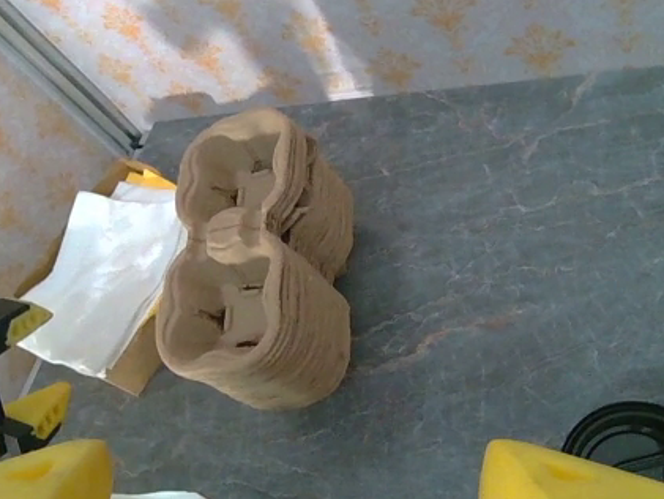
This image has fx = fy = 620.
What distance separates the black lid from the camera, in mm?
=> It's about 367 millimeters away.
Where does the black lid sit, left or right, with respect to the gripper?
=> Right, no doubt.
